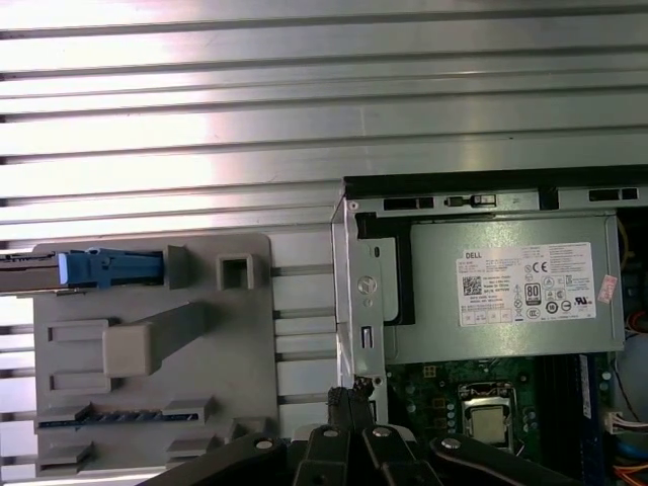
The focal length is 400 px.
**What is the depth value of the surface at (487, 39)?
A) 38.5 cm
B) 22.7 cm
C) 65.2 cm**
A) 38.5 cm

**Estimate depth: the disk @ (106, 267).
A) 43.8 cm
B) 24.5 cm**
B) 24.5 cm

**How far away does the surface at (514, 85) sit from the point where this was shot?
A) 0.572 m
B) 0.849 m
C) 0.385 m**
C) 0.385 m

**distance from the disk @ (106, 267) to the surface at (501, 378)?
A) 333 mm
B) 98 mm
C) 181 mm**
A) 333 mm

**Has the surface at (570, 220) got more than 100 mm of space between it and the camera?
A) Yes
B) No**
A) Yes

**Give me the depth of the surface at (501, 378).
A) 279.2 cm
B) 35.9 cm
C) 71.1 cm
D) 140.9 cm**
B) 35.9 cm

